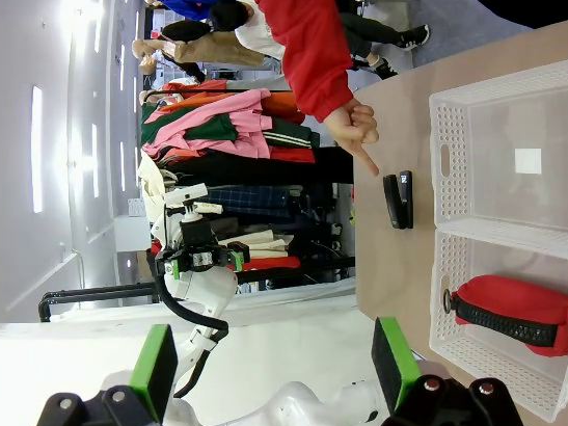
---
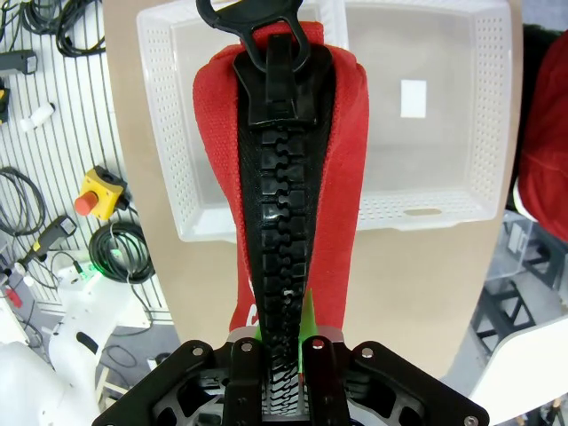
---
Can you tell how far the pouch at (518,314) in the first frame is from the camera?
39.3 centimetres.
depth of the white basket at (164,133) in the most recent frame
Its depth is about 34.7 centimetres.
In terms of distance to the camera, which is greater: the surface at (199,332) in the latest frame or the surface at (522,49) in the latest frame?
The surface at (199,332) in the latest frame, by depth.
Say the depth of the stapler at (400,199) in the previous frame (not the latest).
It's roughly 75.2 centimetres from the lens.
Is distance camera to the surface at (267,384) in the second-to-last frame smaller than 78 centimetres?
nope
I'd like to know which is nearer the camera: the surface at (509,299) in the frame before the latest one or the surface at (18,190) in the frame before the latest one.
It's the surface at (509,299) in the frame before the latest one.
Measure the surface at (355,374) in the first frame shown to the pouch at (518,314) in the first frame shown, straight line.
Just about 185.8 centimetres.
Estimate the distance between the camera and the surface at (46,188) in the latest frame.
The camera is 58.3 centimetres from the surface at (46,188) in the latest frame.
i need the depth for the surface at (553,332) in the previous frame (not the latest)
Roughly 34.4 centimetres.
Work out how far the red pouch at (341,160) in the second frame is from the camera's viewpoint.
About 12.5 centimetres.
